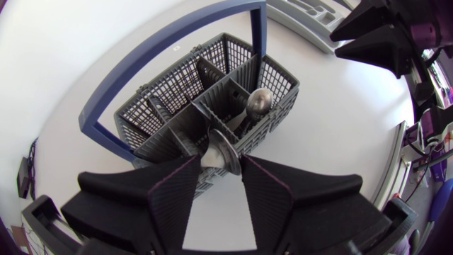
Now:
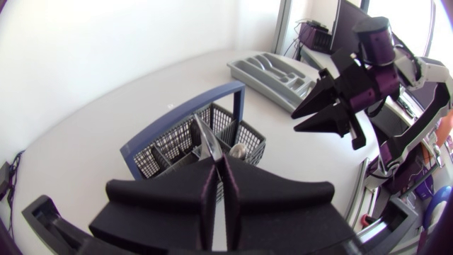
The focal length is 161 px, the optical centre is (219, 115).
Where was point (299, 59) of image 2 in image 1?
out of view
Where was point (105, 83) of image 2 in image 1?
[103, 40]
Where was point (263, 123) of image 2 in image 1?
[291, 61]
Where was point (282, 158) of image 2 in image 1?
[316, 107]
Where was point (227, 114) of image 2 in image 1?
[245, 47]
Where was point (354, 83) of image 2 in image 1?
moved
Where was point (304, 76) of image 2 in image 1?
[334, 11]
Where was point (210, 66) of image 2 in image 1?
out of view
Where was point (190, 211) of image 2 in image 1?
on the gripper
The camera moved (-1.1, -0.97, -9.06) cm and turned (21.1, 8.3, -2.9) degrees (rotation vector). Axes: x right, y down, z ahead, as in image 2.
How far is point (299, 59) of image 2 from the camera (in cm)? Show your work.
In image 1: out of view, so can't triangulate
Depth ≈ 136.9 cm
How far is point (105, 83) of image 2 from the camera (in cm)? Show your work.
In image 1: (103, 40)
Lens distortion: too large to triangulate
Depth ≈ 53.9 cm
